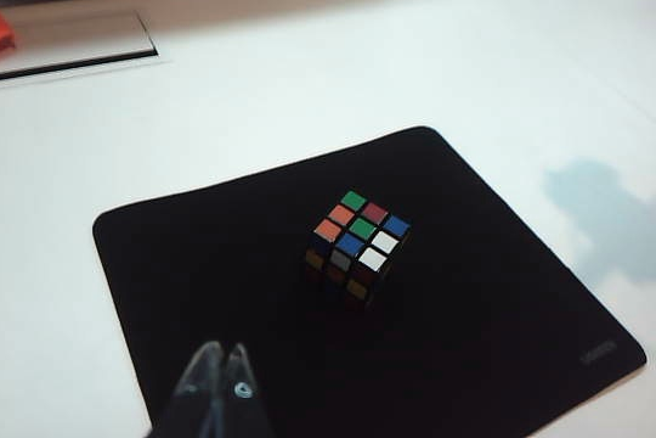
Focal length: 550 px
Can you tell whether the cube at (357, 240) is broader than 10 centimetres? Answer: no
